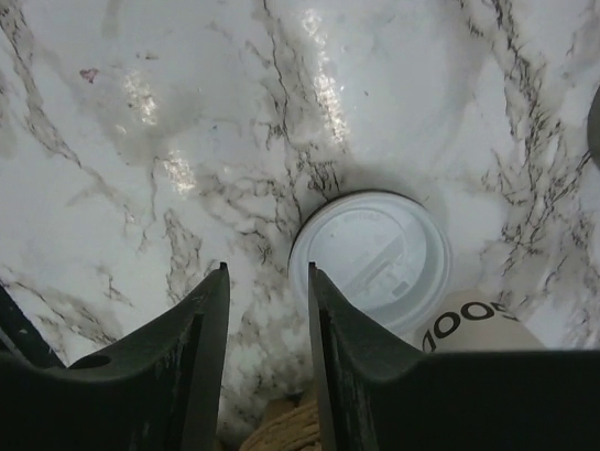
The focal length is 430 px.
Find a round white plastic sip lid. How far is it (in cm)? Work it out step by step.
Location: (379, 246)
Edge pixels: (295, 242), (448, 275)
Span in pixels = sqrt((448 - 295)^2 + (275 - 242)^2) = 157 px
Actual span: about 9.3 cm
Depth = focal length * actual span / span in pixels = 430 * 9.3 / 157 = 25.5 cm
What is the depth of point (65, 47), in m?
0.201
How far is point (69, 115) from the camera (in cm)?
21.6
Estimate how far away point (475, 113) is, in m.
0.233
